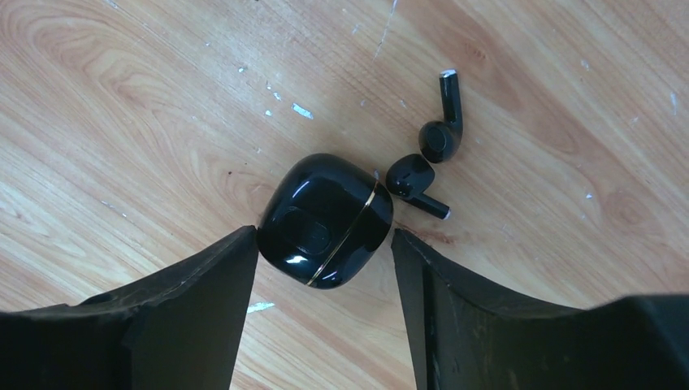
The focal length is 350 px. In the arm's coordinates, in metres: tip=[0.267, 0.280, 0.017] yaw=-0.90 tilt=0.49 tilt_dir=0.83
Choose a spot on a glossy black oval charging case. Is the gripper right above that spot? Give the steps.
Glossy black oval charging case: at (326, 221)
Going straight down, the gripper lands at: (327, 235)
Gap right in the image ≈ 0.002 m
Gap up in the image ≈ 0.016 m
Image right, in the arm's axes = (cos(yaw), sin(yaw)) = (cos(-0.90), sin(-0.90)) = (0.622, -0.783)
Image up, in the arm's axes = (-sin(yaw), cos(yaw)) = (0.783, 0.622)
Move = gap right × image right + gap up × image up = 0.002 × (0.622, -0.783) + 0.016 × (0.783, 0.622) = (0.014, 0.008) m
Goal = tip + move = (0.267, 0.280) + (0.014, 0.008) = (0.281, 0.288) m
Length of the move = √(0.014² + 0.008²) = 0.016 m
Lined up (within 0.02 m)? 0.016 < 0.02, so yes
